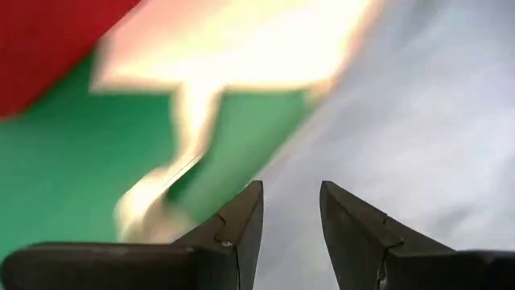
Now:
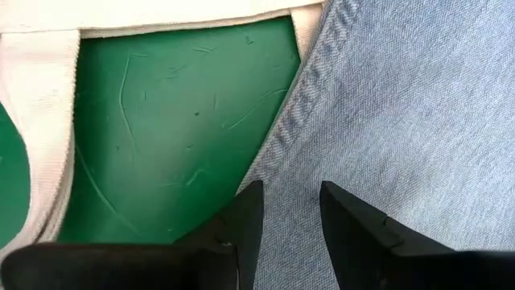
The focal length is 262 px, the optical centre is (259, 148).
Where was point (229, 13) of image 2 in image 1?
[286, 81]
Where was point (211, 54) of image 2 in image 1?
[274, 97]
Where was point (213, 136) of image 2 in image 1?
[268, 136]
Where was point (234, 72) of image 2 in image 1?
[283, 107]
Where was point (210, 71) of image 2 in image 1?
[272, 105]
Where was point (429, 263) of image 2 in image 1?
on the gripper
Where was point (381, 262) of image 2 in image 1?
on the gripper
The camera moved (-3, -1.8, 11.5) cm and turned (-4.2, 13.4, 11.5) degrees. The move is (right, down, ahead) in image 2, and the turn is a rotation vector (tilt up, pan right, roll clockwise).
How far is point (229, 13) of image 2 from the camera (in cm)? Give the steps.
Match in image 1: (286, 81)
Lens distortion: small
Corrected for the turn = (286, 81) rotated by (4.2, -13.4, -11.5) degrees = (208, 61)
Disparity in y = 61 - 13 = 48 px
Pixels from centre = 61 - 148 = -87 px
Depth = (focal length * move down - pixels from centre * move ahead) / disparity = (262 * (-1.8) - (-87) * 11.5) / 48 = (-471.6 - (-1000.5)) / 48 = 528.9 / 48 = 11.0 cm
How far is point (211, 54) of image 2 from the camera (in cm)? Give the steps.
Match in image 1: (274, 97)
Lens distortion: small
Corrected for the turn = (274, 97) rotated by (4.2, -13.4, -11.5) degrees = (199, 80)
Disparity in y = 80 - 54 = 26 px
Pixels from centre = 80 - 148 = -68 px
Depth = (focal length * move down - pixels from centre * move ahead) / disparity = (262 * (-1.8) - (-68) * 11.5) / 26 = (-471.6 - (-782)) / 26 = 310.4 / 26 = 11.9 cm
